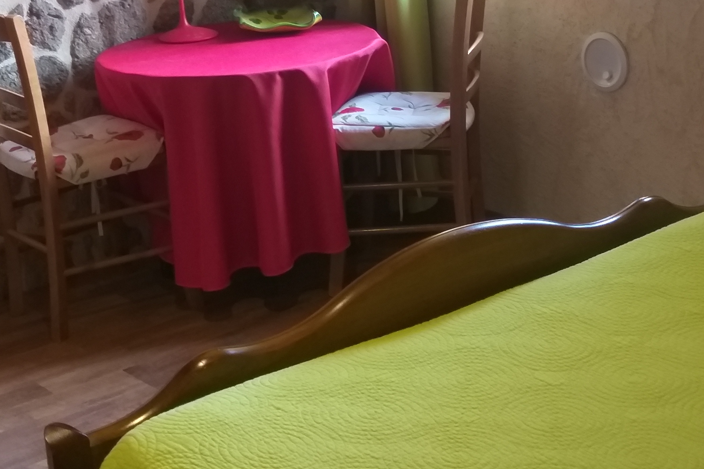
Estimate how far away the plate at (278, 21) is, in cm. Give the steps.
Edge pixels: (236, 21), (321, 17)
Physical size ≈ 25.4 cm
Size in the image = √((321 - 236)² + (21 - 17)²) = 85 px
Focal length ≈ 1390 px
Distance = focal length · physical size / size in the image = 1390 · 25.4 / 85 = 415.4 cm
